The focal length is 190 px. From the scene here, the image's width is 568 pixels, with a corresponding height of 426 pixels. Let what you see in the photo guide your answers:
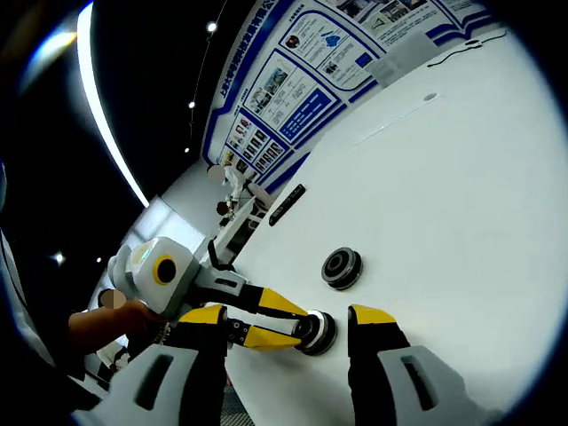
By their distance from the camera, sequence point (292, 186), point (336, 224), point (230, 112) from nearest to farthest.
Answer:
point (336, 224) → point (292, 186) → point (230, 112)

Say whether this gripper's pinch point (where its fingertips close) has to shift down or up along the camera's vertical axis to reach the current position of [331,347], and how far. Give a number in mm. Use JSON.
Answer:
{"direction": "down", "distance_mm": 49}

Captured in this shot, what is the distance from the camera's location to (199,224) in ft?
12.858

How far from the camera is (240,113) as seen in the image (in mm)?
2629

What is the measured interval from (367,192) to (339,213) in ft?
0.188

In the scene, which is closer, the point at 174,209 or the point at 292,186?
the point at 292,186

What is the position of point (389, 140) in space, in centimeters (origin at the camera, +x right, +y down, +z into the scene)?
(20.2, -15.7, 31.1)

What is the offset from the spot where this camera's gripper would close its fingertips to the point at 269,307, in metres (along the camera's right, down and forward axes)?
(-0.020, 0.017, 0.030)

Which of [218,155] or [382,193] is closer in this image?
[382,193]

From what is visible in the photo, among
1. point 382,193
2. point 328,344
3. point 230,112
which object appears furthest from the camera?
point 230,112

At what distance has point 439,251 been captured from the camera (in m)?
0.110

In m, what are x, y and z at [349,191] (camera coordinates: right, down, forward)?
(0.108, -0.050, 0.315)

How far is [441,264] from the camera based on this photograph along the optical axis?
0.335ft

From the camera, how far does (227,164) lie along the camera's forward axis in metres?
3.915

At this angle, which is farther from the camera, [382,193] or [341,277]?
[382,193]

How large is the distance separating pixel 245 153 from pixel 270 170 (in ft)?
1.956

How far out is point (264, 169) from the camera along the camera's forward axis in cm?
351.6

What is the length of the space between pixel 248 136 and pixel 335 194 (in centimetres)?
306.6

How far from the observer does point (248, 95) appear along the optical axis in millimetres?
2296

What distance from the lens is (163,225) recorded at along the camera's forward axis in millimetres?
3579

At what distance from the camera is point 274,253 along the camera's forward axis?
402 millimetres

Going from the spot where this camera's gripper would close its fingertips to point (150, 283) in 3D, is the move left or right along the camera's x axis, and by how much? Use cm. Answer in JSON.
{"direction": "left", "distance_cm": 12.2}

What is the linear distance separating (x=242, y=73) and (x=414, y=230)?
2870 mm

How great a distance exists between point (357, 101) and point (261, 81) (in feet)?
4.234

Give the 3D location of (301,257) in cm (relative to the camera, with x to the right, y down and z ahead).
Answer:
(2.2, 6.1, 29.3)

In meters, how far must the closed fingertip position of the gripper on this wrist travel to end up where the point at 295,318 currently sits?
0.040

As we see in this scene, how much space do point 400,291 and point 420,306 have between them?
0.079ft
